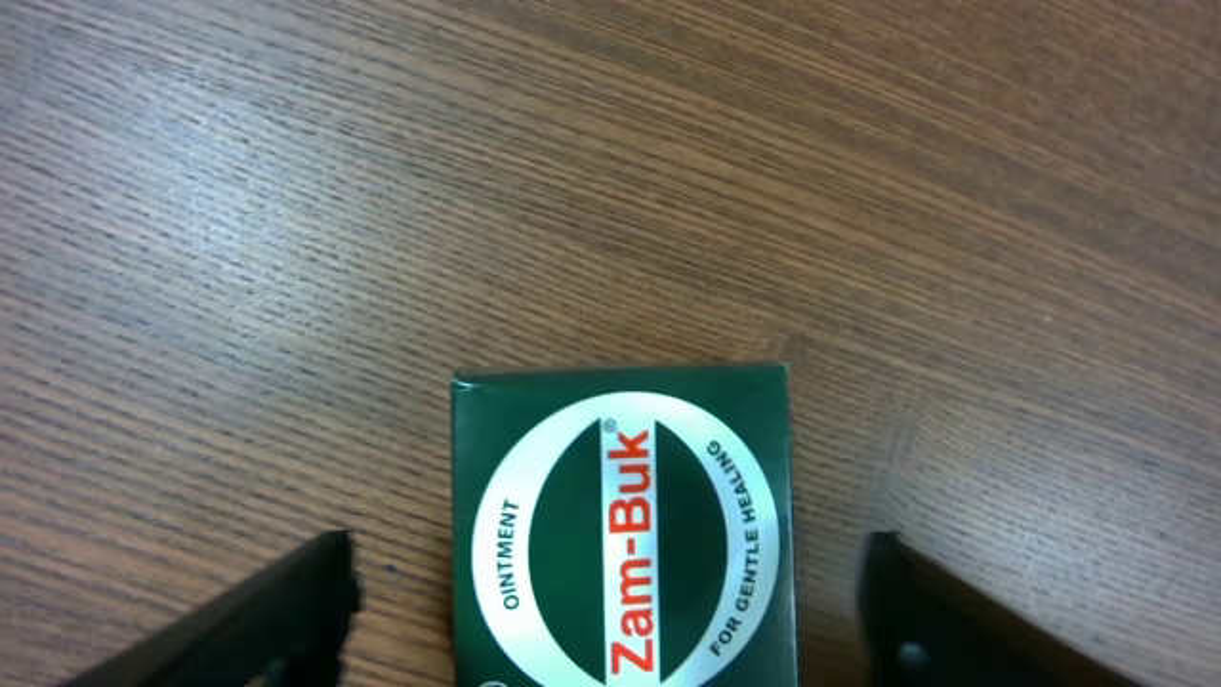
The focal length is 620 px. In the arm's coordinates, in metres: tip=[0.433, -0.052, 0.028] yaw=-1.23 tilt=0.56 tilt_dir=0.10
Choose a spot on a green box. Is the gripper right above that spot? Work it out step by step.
Green box: pixel (624, 479)
Spot straight below the gripper: (594, 543)
Gap right in the picture ≈ 0.005 m
Gap up in the picture ≈ 0.011 m
Picture right, in the arm's axes = (cos(yaw), sin(yaw)) = (cos(-1.23), sin(-1.23)) = (0.334, -0.942)
Picture up, in the arm's axes = (-sin(yaw), cos(yaw)) = (0.942, 0.334)
Move = gap right * picture right + gap up * picture up = 0.005 * (0.334, -0.942) + 0.011 * (0.942, 0.334) = (0.012, -0.001) m
Target = tip + move = (0.433, -0.052) + (0.012, -0.001) = (0.445, -0.053) m
Length of the move = sqrt(0.012^2 + (-0.001)^2) = 0.012 m
Lined up (within 0.02 m)? 0.012 < 0.02, so yes
